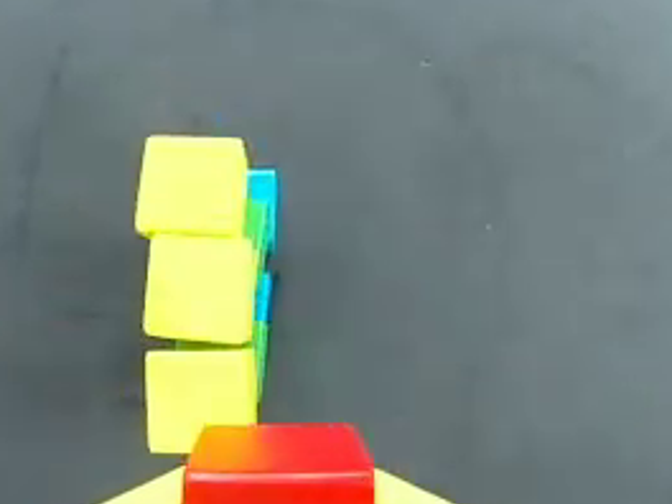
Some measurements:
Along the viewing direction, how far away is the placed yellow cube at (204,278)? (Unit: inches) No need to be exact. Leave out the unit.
6
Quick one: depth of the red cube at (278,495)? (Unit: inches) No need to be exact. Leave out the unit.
3
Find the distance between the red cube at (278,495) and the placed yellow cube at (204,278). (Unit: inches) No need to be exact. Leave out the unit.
3
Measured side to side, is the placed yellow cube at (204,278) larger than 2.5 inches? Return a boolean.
False
